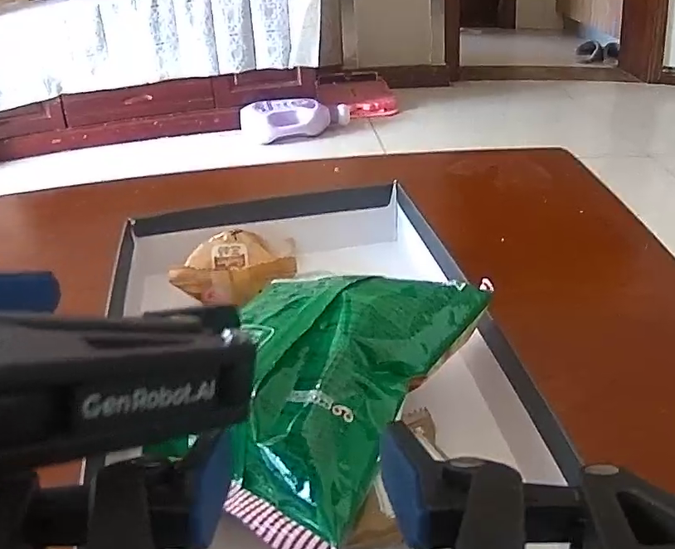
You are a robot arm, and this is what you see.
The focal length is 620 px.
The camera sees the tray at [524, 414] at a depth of 235 mm.
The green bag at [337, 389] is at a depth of 200 mm.
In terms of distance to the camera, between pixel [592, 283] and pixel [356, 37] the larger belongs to pixel [356, 37].
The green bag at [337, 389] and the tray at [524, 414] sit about 85 mm from each other.
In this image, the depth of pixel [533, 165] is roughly 501 mm.
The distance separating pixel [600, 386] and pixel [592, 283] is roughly 91 mm.
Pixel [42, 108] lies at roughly 1851 mm from the camera.
